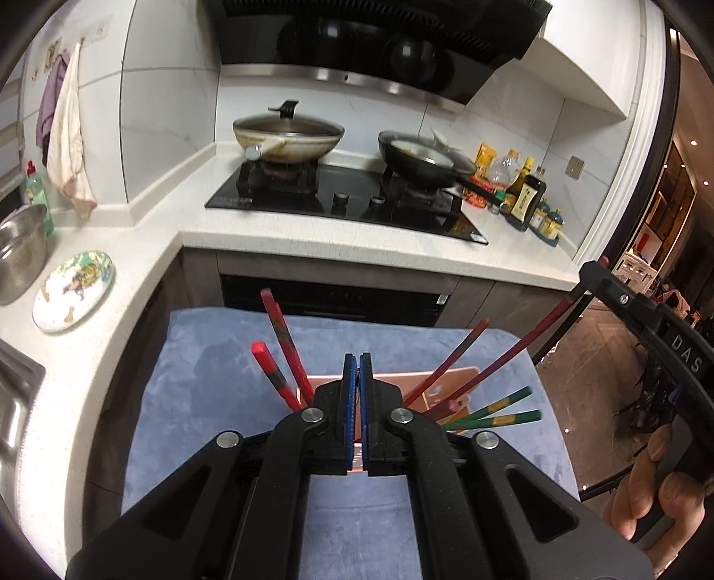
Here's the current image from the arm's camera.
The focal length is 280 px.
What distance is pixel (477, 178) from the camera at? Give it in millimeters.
955 mm

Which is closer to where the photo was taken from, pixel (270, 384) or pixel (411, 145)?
Pixel (270, 384)

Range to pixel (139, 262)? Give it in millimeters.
388 mm

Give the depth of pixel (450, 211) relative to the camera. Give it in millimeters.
796 mm

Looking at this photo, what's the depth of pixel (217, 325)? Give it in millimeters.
407 mm

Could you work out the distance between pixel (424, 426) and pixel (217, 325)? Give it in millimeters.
417 mm

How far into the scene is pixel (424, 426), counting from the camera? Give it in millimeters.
74 mm

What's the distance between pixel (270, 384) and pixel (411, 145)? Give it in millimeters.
837 mm

